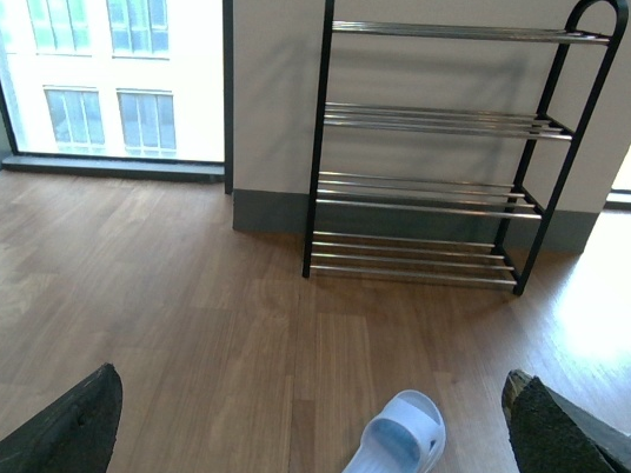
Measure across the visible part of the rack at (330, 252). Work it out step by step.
Real size ≈ 48.5 cm
Edges: (315, 123), (579, 145)
Size in pixels = √((579 - 315)² + (145 - 123)²) = 265 px
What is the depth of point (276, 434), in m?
0.718
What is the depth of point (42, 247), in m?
1.210
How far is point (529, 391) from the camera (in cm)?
8.8
